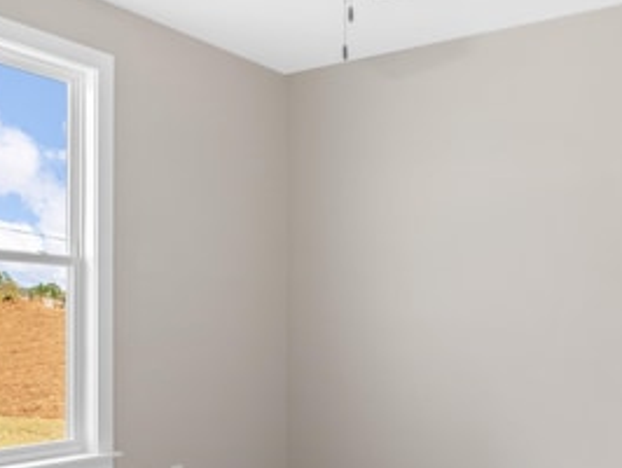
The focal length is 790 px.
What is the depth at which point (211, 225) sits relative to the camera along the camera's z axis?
471 cm

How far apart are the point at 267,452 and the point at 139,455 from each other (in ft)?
3.15

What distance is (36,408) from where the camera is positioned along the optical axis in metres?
3.97

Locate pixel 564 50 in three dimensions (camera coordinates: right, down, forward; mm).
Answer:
(1327, -954, 4042)

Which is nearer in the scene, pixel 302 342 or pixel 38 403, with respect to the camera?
pixel 38 403

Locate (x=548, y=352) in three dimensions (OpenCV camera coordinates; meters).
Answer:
(1.25, 0.62, 3.96)

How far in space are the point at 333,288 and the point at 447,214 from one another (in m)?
0.92

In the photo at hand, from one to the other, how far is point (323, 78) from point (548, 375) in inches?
92.3

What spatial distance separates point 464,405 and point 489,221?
1.04m

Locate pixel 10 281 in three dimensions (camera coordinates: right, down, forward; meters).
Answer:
(-1.35, 0.24, 3.93)

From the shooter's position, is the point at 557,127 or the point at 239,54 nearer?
the point at 557,127

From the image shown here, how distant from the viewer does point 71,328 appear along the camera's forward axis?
13.5ft

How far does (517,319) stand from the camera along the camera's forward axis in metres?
4.10

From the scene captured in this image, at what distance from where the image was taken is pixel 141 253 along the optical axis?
4.33m

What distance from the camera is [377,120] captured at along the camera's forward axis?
15.8 ft

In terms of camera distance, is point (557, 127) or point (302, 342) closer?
point (557, 127)

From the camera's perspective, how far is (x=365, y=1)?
4050 millimetres

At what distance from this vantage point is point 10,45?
12.8 feet

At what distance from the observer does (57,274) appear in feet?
13.5

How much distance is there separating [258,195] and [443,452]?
6.31ft

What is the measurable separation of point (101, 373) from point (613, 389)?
2545 mm
